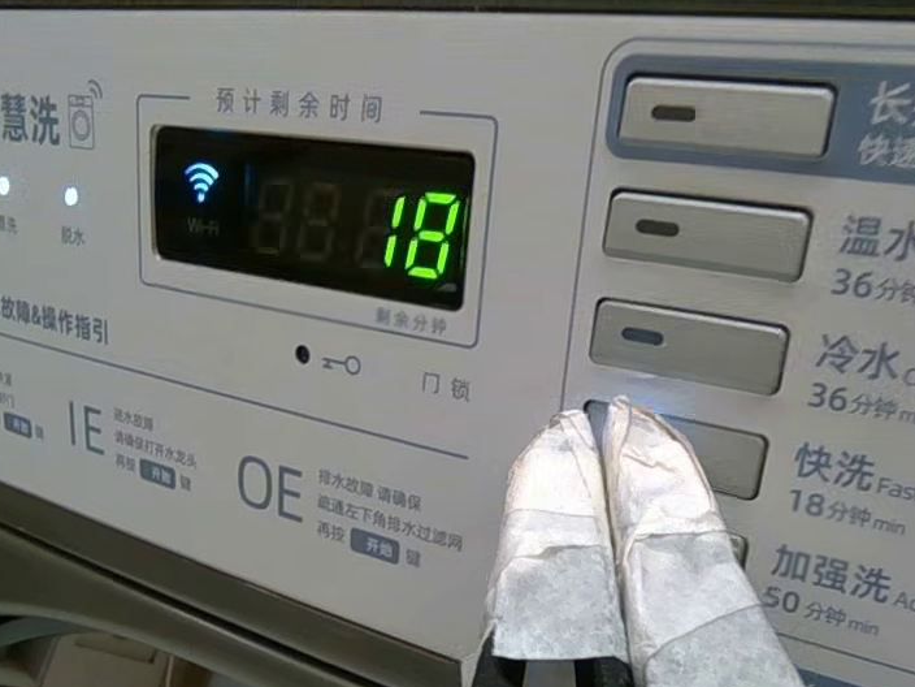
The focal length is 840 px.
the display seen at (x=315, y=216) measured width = 29 millimetres.
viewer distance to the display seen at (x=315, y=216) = 166 millimetres.
